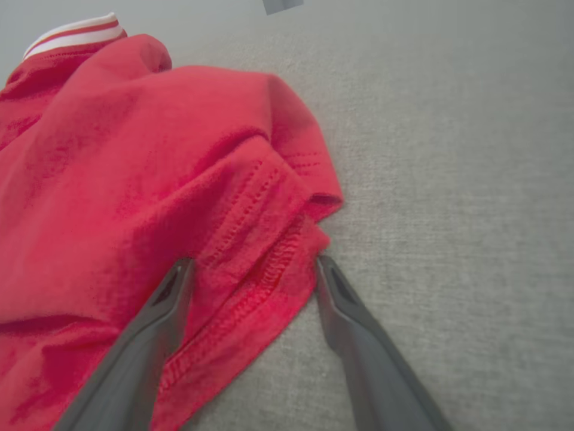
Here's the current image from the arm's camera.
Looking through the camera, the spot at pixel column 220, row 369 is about 9.2 centimetres away.
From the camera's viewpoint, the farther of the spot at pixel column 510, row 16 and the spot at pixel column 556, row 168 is the spot at pixel column 510, row 16.
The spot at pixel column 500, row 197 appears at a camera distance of 10.4 centimetres.
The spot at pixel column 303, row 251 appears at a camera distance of 10.2 centimetres.
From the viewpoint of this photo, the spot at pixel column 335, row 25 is 24.1 centimetres away.
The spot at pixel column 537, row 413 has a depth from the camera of 7.0 centimetres.
